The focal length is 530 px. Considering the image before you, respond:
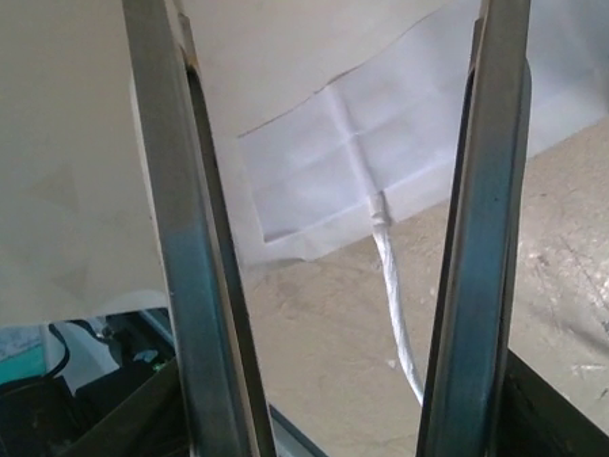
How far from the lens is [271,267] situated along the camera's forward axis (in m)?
0.302

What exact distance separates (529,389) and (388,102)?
0.512ft

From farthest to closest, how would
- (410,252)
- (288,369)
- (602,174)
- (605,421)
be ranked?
(288,369), (410,252), (605,421), (602,174)

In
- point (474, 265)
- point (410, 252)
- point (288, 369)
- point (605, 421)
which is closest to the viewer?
point (474, 265)

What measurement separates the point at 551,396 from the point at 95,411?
372 mm

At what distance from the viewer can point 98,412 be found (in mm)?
382

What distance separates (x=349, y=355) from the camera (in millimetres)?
275

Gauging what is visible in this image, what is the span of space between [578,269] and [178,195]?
0.145m

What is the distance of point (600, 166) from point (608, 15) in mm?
45

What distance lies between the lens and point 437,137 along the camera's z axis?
0.198 meters

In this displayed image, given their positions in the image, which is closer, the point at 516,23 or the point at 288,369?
the point at 516,23

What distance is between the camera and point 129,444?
0.064 m

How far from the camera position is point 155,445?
0.070 metres

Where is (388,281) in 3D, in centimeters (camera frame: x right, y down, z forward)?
(3.8, 2.3, 23.9)

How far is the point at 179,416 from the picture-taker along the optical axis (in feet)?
0.254

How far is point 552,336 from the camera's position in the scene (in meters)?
0.188

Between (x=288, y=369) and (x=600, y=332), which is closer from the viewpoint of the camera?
(x=600, y=332)

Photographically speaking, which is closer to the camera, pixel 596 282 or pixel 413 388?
pixel 596 282

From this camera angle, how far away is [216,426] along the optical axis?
0.076 m

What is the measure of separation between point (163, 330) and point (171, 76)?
377mm

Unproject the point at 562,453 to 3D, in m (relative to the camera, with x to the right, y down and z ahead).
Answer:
(0.029, 0.025, 0.059)

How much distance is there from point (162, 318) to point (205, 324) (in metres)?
0.385

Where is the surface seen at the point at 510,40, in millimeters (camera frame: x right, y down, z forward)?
(33, -30, 81)
